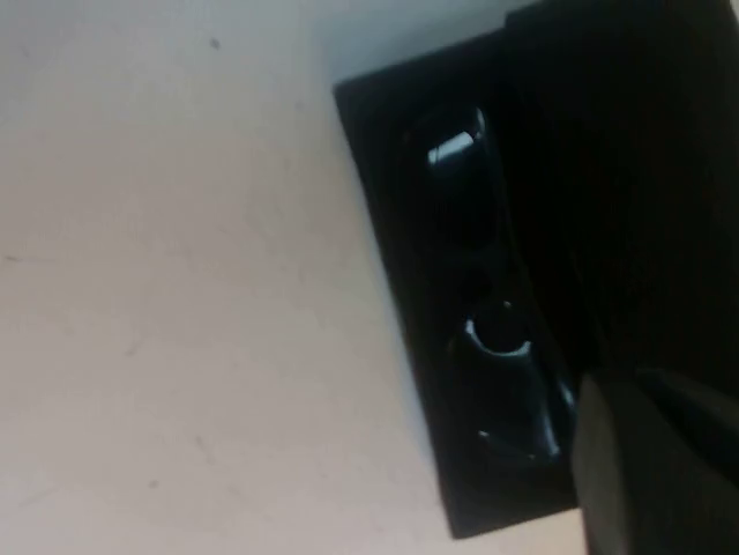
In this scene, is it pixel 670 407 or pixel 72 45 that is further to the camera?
pixel 72 45

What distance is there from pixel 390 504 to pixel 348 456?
0.024 m

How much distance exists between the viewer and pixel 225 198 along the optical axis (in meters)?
0.278

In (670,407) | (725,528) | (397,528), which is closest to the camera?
(725,528)

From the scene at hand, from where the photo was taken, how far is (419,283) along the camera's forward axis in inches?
10.02

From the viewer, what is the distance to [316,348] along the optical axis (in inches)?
10.58

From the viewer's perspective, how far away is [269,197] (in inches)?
10.86

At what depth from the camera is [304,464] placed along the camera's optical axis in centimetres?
26.6

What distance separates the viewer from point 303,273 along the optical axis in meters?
0.272

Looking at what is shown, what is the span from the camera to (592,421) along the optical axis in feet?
0.368

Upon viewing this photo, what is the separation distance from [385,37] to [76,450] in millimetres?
202

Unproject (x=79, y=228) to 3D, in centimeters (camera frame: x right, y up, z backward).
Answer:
(-11.7, 2.6, -28.6)

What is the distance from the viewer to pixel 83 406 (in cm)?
28.0

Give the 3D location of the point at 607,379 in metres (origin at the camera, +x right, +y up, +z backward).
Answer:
(0.038, -0.014, -0.111)

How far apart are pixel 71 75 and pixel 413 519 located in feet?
0.737

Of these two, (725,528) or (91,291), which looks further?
(91,291)

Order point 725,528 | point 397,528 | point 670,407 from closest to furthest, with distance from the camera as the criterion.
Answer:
point 725,528 < point 670,407 < point 397,528

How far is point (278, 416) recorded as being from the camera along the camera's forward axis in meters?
0.269

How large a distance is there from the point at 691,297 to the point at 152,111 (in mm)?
213

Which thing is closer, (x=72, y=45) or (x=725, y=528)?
(x=725, y=528)

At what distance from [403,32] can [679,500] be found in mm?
233

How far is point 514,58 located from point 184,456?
0.191 meters

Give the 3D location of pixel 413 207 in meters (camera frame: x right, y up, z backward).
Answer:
(0.017, 0.031, -0.257)
